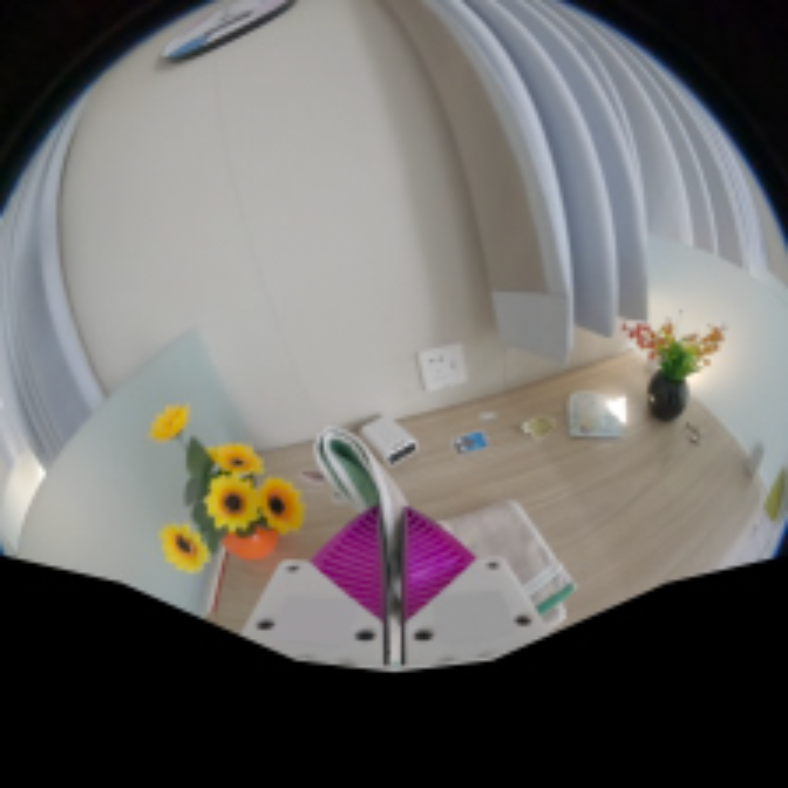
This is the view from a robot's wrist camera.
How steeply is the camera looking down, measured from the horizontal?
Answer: 31 degrees
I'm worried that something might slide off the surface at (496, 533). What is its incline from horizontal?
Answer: 1 degree
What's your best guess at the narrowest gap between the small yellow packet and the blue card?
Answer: 6.8 cm
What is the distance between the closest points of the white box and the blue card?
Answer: 6.2 cm
